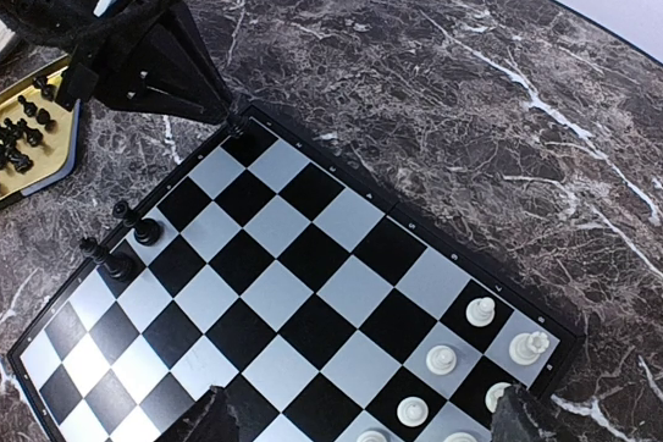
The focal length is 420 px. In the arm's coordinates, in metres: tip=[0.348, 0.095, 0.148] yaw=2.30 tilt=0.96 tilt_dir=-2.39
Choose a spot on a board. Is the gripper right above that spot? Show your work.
Board: pixel (292, 288)
Where the gripper would land: (375, 412)
Gap right in the picture ≈ -0.047 m
Gap up in the picture ≈ 0.070 m
Picture right, in the arm's axes = (cos(yaw), sin(yaw)) = (cos(2.30), sin(2.30)) = (-0.666, 0.746)
Picture up, in the arm's axes = (-sin(yaw), cos(yaw)) = (-0.746, -0.666)
Move = gap right * picture right + gap up * picture up = -0.047 * (-0.666, 0.746) + 0.070 * (-0.746, -0.666) = (-0.021, -0.082) m
Target = tip + move = (0.348, 0.095) + (-0.021, -0.082) = (0.327, 0.013) m
Distance to move = sqrt((-0.021)^2 + (-0.082)^2) = 0.085 m
Lined up (within 0.02 m)? 0.085 >= 0.02, so no
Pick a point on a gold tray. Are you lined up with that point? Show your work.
Gold tray: pixel (50, 158)
Where the gripper would land: (375, 412)
Gap right in the picture ≈ -0.304 m
Gap up in the picture ≈ 0.190 m
Picture right, in the arm's axes = (cos(yaw), sin(yaw)) = (cos(2.30), sin(2.30)) = (-0.666, 0.746)
Picture up, in the arm's axes = (-sin(yaw), cos(yaw)) = (-0.746, -0.666)
Move = gap right * picture right + gap up * picture up = -0.304 * (-0.666, 0.746) + 0.190 * (-0.746, -0.666) = (0.061, -0.353) m
Target = tip + move = (0.348, 0.095) + (0.061, -0.353) = (0.409, -0.258) m
Distance to move = sqrt(0.061^2 + (-0.353)^2) = 0.358 m
Lined up (within 0.02 m)? 0.358 >= 0.02, so no
